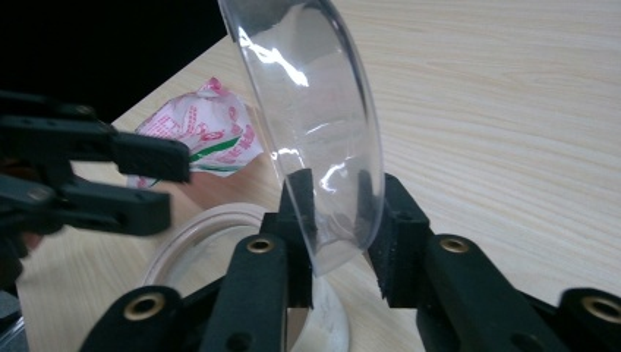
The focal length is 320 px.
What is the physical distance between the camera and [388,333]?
0.18m

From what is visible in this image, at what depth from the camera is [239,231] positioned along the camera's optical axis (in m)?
0.16

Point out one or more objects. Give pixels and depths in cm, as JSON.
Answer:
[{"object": "jar", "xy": [330, 317], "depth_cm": 18.7}]

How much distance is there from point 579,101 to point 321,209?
269 mm

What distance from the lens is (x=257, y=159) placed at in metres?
0.32

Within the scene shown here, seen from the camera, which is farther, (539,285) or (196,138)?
(196,138)

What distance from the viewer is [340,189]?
0.238 feet

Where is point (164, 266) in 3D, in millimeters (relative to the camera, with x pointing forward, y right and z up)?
(149, -68, -42)

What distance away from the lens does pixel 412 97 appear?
0.30 m

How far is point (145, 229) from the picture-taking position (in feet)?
0.45

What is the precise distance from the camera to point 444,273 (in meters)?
0.06

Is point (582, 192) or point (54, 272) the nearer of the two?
point (582, 192)

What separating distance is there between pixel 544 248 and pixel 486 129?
0.10 meters

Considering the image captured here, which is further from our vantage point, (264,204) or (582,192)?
(264,204)

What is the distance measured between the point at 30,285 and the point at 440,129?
41.0 centimetres

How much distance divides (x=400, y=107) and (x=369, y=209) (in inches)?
9.61

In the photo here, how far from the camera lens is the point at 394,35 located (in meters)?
0.38

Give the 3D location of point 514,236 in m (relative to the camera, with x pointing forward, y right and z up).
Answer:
(0.193, 0.125, -0.037)
